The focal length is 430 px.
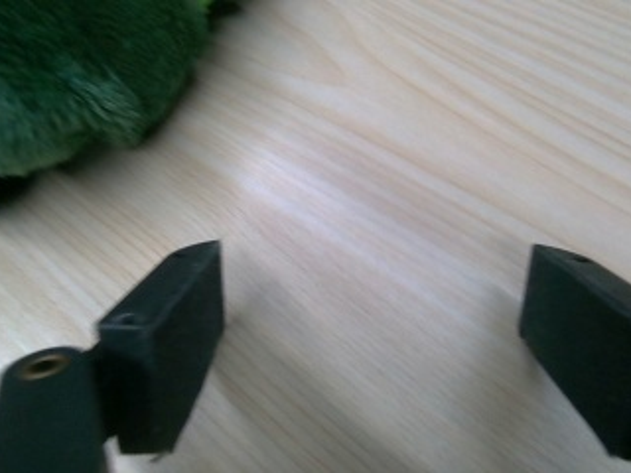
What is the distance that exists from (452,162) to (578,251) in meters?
0.042

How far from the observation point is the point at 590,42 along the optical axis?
14.5cm

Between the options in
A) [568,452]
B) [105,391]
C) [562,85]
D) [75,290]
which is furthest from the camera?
[562,85]

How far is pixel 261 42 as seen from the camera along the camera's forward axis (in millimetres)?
150

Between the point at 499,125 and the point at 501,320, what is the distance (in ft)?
0.205

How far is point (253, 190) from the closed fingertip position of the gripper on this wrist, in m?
0.038

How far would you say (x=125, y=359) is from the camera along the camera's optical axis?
6.1cm

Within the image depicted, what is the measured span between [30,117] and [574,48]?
165 mm

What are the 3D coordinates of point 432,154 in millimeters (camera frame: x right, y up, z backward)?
(35, 25, -127)

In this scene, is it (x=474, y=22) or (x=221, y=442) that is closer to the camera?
(x=221, y=442)

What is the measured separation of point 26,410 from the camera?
0.052 meters

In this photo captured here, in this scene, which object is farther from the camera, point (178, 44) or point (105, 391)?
point (178, 44)

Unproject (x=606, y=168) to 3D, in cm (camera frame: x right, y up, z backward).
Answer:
(8.6, 2.0, -12.3)

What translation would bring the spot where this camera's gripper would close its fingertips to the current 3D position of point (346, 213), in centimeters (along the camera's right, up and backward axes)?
(-0.4, 1.3, -0.7)

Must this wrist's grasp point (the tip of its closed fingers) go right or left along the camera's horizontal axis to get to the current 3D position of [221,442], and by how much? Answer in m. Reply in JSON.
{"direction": "left", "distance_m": 0.034}

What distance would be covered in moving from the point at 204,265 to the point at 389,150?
0.234 feet

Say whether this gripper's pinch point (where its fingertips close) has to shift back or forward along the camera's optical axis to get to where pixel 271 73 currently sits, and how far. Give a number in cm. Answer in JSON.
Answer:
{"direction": "forward", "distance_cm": 3.1}

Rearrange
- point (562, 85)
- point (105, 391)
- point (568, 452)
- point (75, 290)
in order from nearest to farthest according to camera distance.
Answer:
1. point (105, 391)
2. point (568, 452)
3. point (75, 290)
4. point (562, 85)

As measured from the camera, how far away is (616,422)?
0.204 feet

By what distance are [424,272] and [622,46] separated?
0.373ft

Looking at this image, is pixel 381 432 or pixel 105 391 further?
pixel 381 432

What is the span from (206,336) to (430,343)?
54 mm

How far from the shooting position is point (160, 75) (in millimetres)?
122

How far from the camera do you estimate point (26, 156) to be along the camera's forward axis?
4.04 inches

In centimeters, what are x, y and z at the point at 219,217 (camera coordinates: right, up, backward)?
(-2.6, 0.5, -12.0)

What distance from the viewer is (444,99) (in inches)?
5.37

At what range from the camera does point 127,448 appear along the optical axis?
0.065 metres
